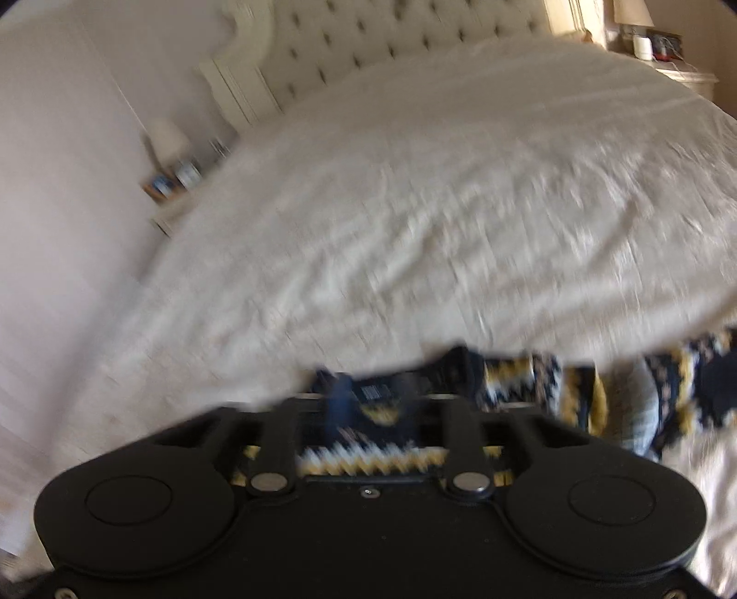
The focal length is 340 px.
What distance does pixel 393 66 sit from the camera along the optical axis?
3.559ft

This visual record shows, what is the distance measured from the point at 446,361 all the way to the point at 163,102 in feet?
6.263

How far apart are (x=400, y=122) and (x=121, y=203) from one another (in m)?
1.408

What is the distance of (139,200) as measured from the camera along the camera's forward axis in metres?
1.415

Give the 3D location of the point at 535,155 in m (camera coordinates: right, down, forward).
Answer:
(0.300, -0.277, 0.543)

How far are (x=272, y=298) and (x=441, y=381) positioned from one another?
0.324 metres

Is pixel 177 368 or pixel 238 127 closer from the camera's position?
pixel 177 368

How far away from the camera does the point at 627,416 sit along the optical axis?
227 mm

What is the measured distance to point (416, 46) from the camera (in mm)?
1107

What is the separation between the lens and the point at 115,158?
126.2cm

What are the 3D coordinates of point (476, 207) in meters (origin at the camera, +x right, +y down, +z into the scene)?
(0.162, -0.152, 0.507)

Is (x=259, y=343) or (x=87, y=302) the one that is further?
(x=87, y=302)

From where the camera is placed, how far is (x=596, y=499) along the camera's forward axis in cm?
4.5

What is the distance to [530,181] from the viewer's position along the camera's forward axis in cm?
50.1

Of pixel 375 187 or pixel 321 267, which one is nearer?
pixel 321 267

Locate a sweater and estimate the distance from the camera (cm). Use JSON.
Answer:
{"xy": [372, 456], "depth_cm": 30.4}

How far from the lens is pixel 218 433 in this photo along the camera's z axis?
2.90 inches

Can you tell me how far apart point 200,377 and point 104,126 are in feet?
5.451

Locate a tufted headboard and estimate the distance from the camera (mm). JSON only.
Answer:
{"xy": [391, 42], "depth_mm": 1102}
